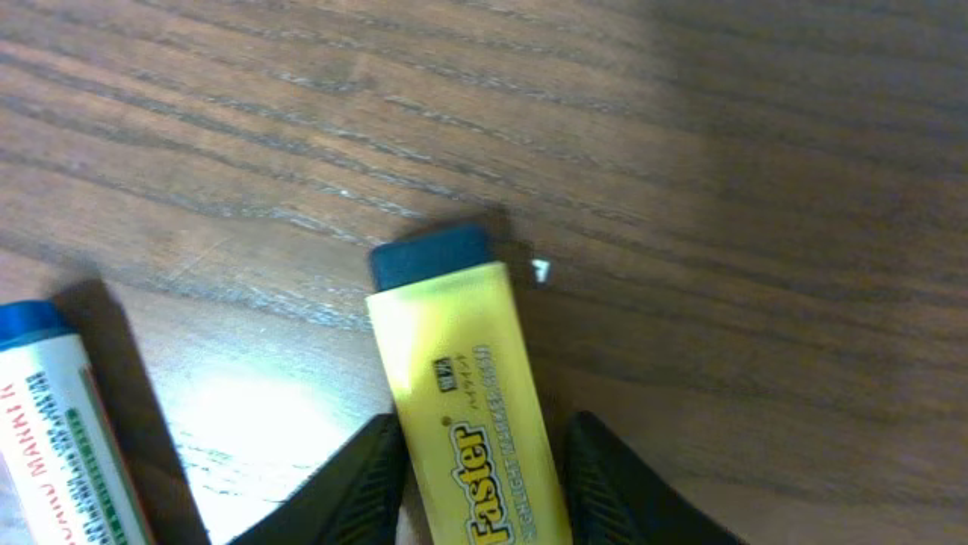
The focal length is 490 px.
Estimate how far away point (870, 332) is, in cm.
10.0
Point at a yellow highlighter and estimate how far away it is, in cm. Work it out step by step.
Pixel: (442, 305)
Opposite edges: (399, 413), (531, 381)
Span in the image = √((531 - 399)² + (413 - 381)²) = 136 px
Real span ≈ 2.3 cm
Depth = focal length × real span / span in the image = 490 × 2.3 / 136 = 8.3 cm
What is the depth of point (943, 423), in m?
0.10
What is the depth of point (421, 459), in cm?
8.4
